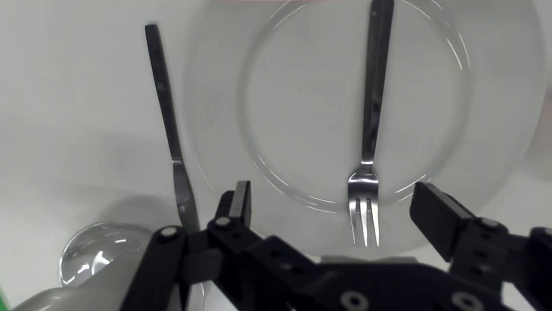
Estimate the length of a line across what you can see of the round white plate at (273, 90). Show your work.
Real size ≈ 28.0 cm
Opposite edges: (186, 129), (534, 129)
Apparent size = 534 - 186 = 348 px
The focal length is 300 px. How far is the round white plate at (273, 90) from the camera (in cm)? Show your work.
Distance from the camera = focal length · real size / apparent size = 300 · 28.0 / 348 = 24.1 cm
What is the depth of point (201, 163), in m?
0.247
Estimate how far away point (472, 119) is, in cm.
23.3
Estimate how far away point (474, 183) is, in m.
0.249
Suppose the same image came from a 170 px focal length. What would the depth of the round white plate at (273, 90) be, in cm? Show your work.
Distance from the camera = focal length · real size / apparent size = 170 · 28.0 / 348 = 13.7 cm
